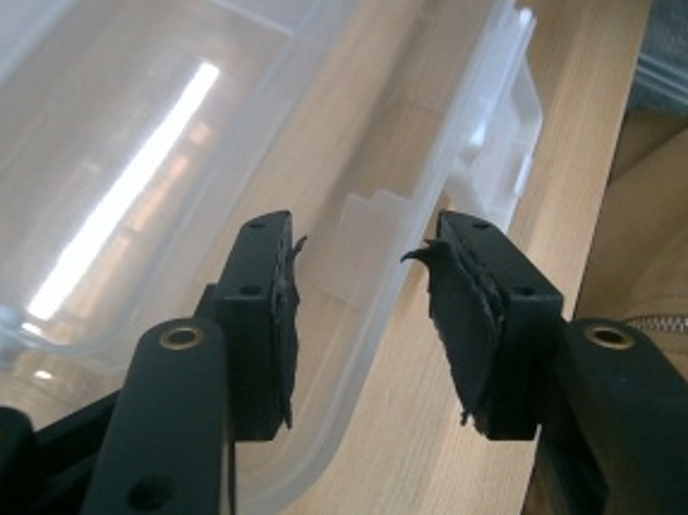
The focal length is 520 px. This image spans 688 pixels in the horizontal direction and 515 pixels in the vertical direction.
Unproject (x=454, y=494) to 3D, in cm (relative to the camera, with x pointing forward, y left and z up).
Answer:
(21.9, -4.6, -10.0)

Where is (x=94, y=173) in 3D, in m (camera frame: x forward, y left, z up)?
(0.246, 0.120, 0.040)

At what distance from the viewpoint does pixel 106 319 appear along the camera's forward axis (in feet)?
0.730

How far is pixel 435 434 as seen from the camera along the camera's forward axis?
227mm

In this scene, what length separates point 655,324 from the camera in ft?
0.742

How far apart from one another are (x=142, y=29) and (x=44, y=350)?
0.178 m

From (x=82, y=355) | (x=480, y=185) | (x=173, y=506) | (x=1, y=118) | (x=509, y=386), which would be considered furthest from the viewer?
(x=1, y=118)

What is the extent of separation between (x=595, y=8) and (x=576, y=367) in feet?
1.122

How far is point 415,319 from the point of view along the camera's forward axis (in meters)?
0.243

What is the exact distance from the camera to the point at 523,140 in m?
0.217

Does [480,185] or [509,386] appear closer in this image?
[509,386]

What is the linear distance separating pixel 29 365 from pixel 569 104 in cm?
30.7

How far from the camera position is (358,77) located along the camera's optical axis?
0.288 m

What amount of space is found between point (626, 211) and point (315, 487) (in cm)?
22.1

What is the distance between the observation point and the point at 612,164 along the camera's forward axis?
0.314 m

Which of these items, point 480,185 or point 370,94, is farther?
point 370,94

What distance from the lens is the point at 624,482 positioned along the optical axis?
0.056m

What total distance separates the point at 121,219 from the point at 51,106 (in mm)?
74

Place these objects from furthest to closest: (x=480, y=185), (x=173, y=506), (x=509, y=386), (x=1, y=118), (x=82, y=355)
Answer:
(x=1, y=118) → (x=82, y=355) → (x=480, y=185) → (x=509, y=386) → (x=173, y=506)

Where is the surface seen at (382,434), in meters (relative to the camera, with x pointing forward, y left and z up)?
(0.223, -0.016, -0.076)

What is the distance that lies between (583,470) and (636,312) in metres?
0.194

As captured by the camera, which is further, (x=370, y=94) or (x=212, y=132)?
(x=370, y=94)

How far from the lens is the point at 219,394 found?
0.063 m
